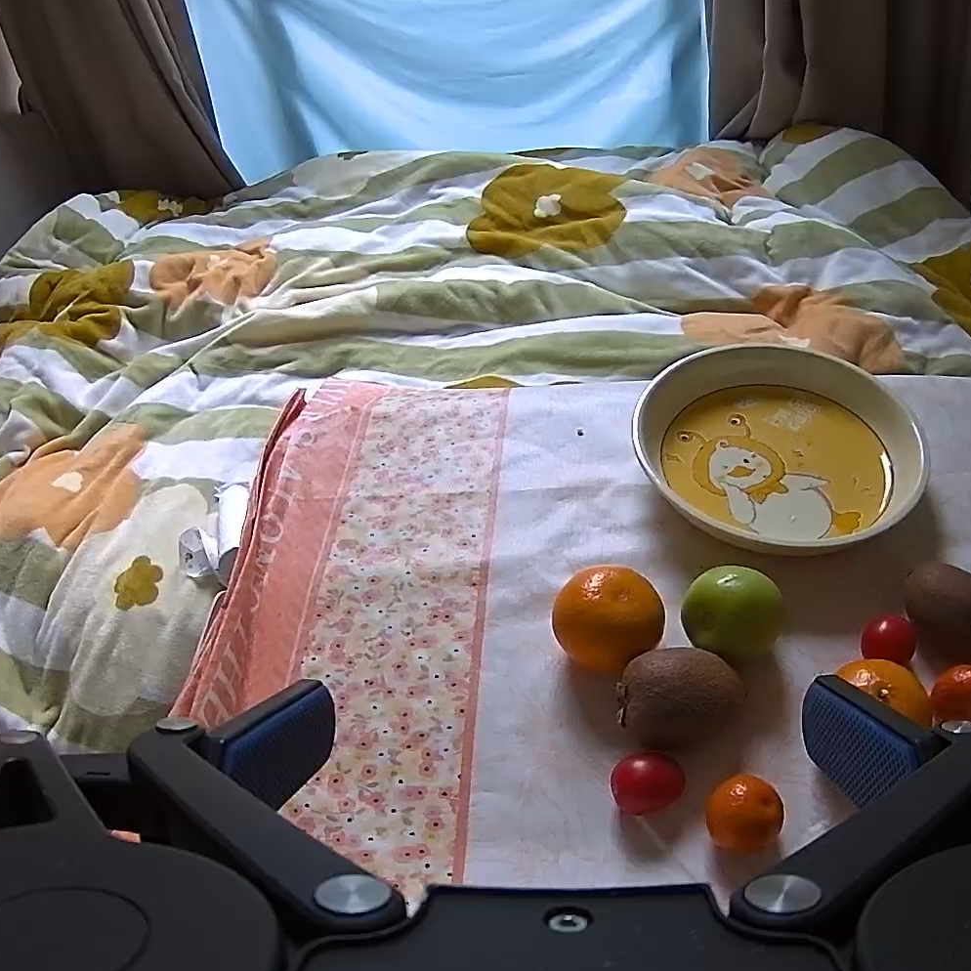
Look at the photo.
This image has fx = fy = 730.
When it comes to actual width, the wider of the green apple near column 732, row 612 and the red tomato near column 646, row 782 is the green apple.
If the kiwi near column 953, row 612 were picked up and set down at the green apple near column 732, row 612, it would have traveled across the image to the left.
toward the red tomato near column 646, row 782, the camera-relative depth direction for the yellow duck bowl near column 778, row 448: closer
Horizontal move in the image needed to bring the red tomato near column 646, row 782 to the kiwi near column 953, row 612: right.
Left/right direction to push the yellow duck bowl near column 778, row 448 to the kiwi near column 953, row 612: right.
